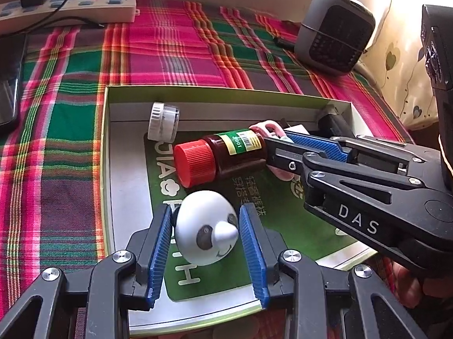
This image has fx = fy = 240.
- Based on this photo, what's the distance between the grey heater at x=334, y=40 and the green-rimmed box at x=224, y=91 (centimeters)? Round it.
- About 24 cm.
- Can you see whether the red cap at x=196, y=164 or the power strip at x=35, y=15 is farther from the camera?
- The power strip is the farther one.
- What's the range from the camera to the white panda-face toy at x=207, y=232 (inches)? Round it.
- 4 in from the camera.
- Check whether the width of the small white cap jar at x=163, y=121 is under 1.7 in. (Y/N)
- Y
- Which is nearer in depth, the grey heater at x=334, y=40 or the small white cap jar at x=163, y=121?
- The small white cap jar, it seems.
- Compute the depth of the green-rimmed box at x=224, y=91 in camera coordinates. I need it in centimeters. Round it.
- The camera is 18 cm from the green-rimmed box at x=224, y=91.
